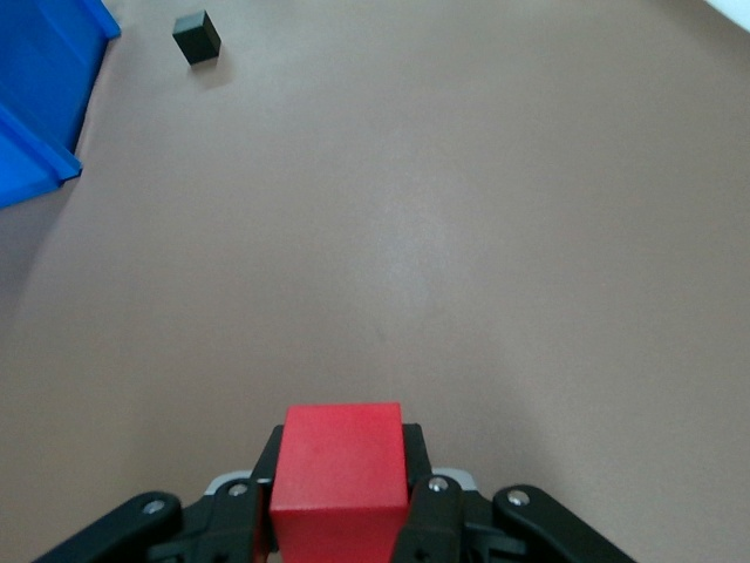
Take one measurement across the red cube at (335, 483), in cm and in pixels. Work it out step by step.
Actual size ≈ 3.5 cm
Endpoints: (273, 483), (406, 483)
Size in pixels = 406 − 273 = 133 px
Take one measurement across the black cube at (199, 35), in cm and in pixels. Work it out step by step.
Actual size ≈ 4.3 cm
Endpoints: (179, 46), (215, 28)
Size in pixels = √((215 − 179)² + (46 − 28)²) = 40 px
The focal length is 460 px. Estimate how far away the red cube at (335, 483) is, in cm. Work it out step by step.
Depth = focal length × actual size ÷ size in pixels = 460 × 3.5 ÷ 133 = 12.1 cm
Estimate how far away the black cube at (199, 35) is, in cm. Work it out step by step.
Depth = focal length × actual size ÷ size in pixels = 460 × 4.3 ÷ 40 = 49.5 cm
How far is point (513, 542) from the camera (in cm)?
10.1
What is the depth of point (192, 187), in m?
0.379
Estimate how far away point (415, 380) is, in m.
0.243
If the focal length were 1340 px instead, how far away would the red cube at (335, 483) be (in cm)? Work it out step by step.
Depth = focal length × actual size ÷ size in pixels = 1340 × 3.5 ÷ 133 = 35.3 cm
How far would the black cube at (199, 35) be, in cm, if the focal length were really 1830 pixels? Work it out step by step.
Depth = focal length × actual size ÷ size in pixels = 1830 × 4.3 ÷ 40 = 196.7 cm
